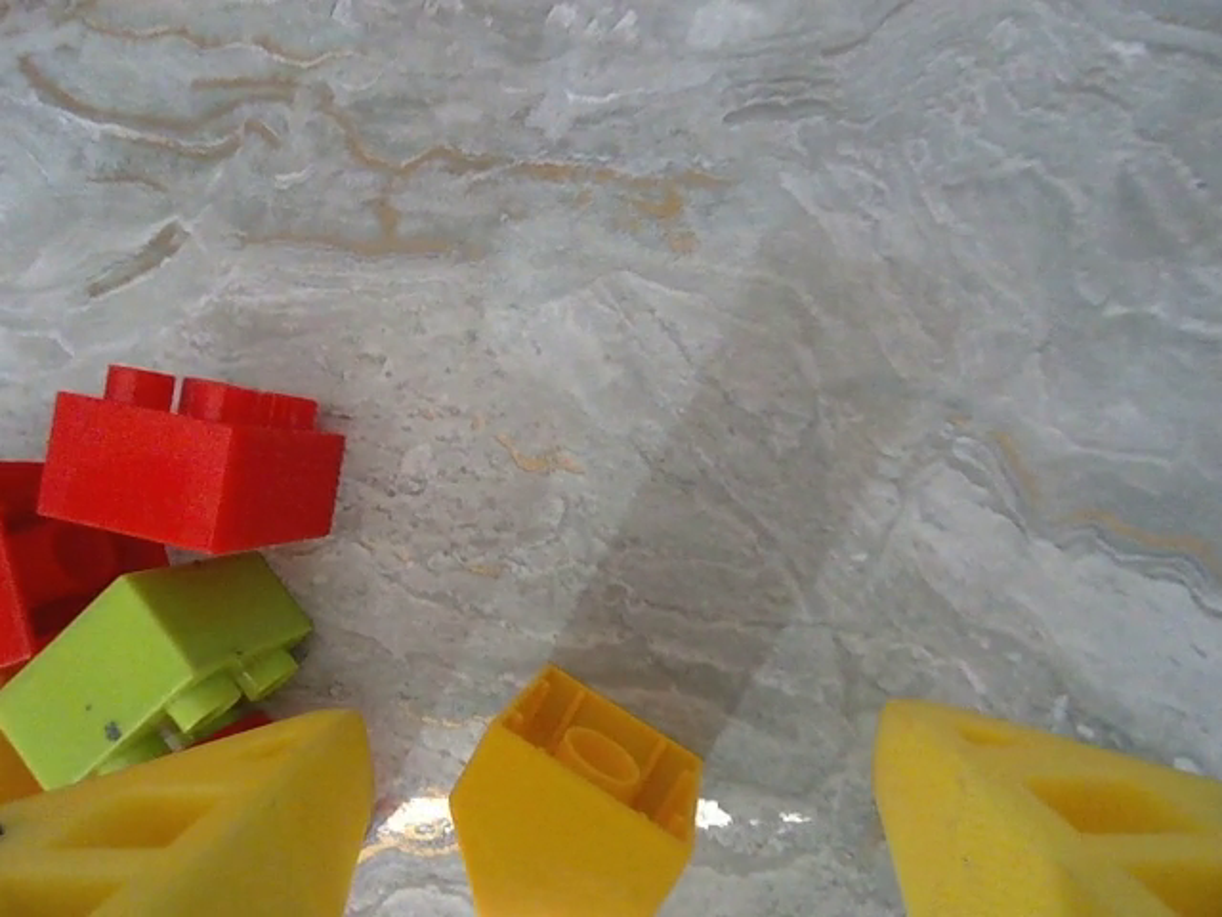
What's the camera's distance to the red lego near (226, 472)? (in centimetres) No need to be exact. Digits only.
11
